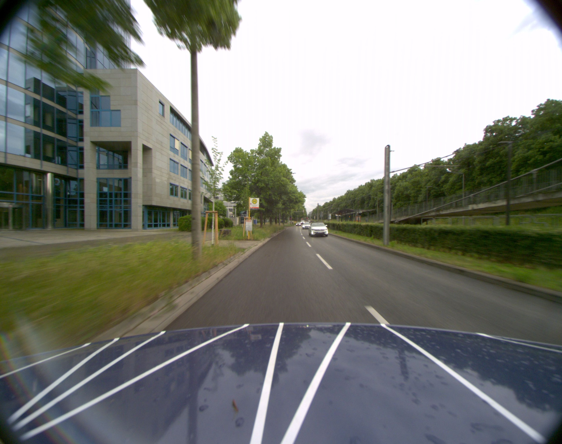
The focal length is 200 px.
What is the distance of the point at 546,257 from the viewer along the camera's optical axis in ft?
17.7

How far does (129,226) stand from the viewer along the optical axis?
25575 millimetres

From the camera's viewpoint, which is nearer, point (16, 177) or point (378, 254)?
point (378, 254)

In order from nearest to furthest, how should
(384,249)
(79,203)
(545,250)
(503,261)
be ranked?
(545,250), (503,261), (384,249), (79,203)

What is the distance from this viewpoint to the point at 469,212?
49.9 ft

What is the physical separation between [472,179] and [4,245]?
62.7m

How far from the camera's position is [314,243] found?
16.1 metres

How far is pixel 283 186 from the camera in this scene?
76.1 feet

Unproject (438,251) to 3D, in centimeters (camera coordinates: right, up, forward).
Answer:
(732, -126, 922)

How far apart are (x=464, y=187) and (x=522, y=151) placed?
330 inches

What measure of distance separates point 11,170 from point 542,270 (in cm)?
4041

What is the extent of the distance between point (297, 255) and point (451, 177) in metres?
53.4

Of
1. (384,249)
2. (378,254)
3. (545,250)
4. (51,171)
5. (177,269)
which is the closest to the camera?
(177,269)

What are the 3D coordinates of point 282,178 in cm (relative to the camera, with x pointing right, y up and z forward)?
(1, 513, 2205)

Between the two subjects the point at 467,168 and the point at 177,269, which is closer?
the point at 177,269

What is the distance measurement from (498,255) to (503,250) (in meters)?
0.24

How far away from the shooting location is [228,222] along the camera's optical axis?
39.4 m

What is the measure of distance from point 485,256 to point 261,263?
8.35m

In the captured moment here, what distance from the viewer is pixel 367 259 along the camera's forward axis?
8741 mm

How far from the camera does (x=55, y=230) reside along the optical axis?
21676 mm

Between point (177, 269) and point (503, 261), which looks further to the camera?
point (503, 261)

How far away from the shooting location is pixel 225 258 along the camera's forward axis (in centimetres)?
745

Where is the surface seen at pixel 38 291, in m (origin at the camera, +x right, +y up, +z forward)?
(-3.23, -0.90, 2.62)
